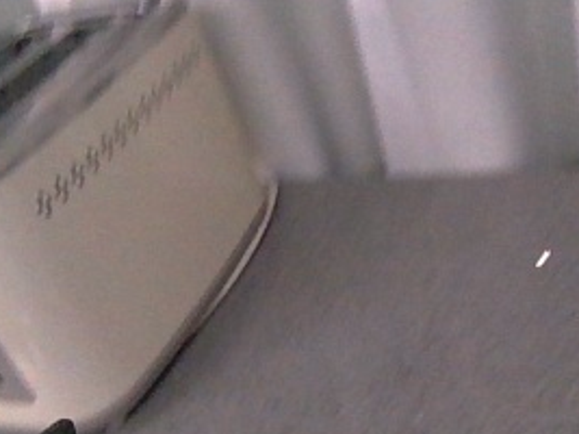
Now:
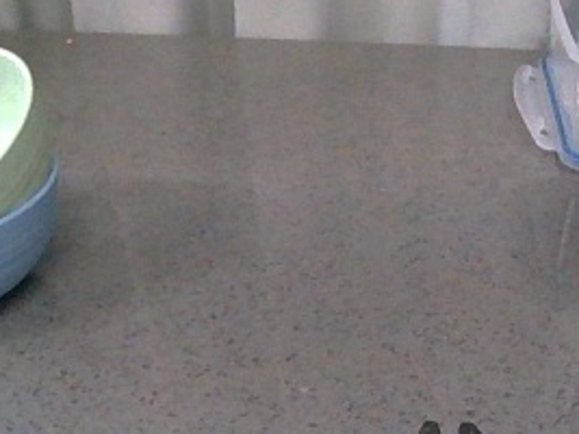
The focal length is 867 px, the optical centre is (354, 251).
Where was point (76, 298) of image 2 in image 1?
out of view
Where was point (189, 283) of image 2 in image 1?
out of view
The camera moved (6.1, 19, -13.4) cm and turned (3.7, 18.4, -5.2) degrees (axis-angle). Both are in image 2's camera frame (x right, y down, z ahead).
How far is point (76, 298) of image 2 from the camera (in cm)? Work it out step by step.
Same point in image 1: out of view, so can't triangulate
Depth by eye ~ 40.6 cm
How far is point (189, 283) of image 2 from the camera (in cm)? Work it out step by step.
Same point in image 1: out of view, so can't triangulate
Depth by eye ~ 41.7 cm
